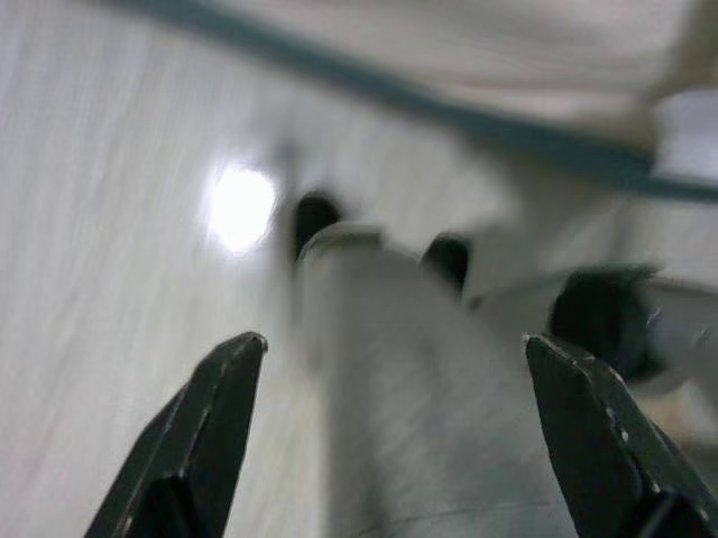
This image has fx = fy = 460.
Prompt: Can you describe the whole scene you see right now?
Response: I'm looking down at a pale, shiny floor with a bright patch of reflected light on it. Between my two dark gripper fingers there is a large grey shape, which looks like fabric, with two dark rounded shapes at its far end. A blue-green strip runs diagonally across the top, and there is a dark, unclear object on the right.

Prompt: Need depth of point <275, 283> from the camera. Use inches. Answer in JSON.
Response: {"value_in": 24.5}

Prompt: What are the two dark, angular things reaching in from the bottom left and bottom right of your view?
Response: Gripper fingers

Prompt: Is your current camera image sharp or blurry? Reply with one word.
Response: Blurry

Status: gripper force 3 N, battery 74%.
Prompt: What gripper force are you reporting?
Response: My gripper force is 3 N.

